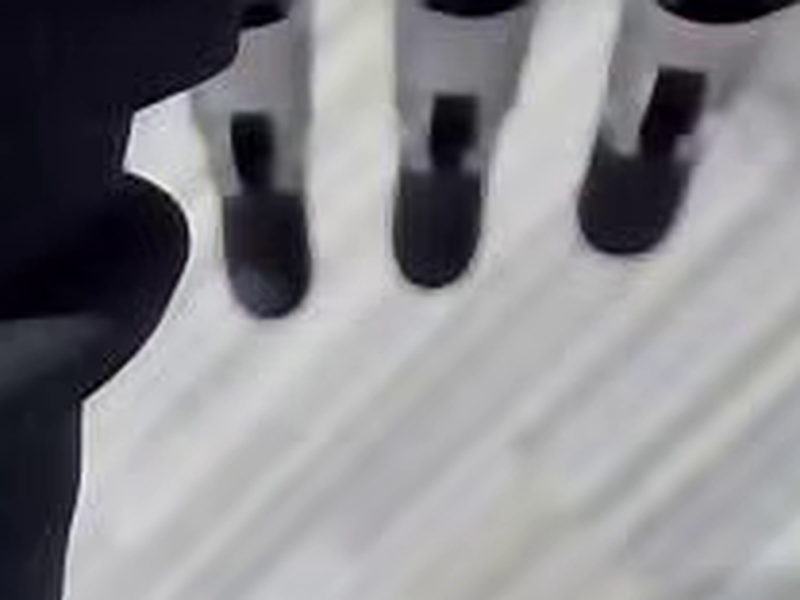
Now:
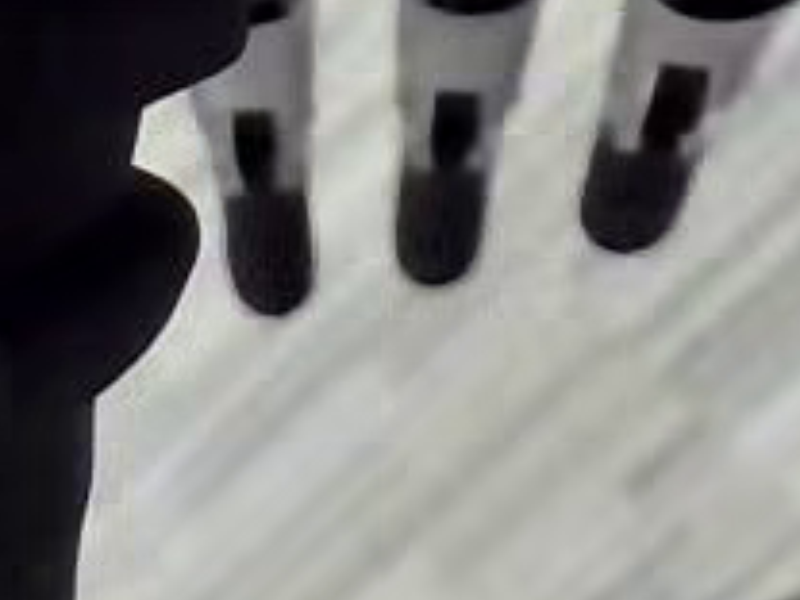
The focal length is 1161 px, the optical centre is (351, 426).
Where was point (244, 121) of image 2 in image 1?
on the gripper
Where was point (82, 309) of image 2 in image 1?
on the gripper
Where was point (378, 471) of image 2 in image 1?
out of view
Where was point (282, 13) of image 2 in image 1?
on the gripper
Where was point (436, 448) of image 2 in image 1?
out of view
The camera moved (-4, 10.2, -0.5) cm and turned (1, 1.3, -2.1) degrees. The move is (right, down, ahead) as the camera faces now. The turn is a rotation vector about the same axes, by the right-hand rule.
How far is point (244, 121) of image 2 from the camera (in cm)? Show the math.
In image 1: it moves with the camera, so can't triangulate
Depth: about 13.6 cm
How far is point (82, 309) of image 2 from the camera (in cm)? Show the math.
In image 1: it moves with the camera, so can't triangulate
Depth: about 6.8 cm
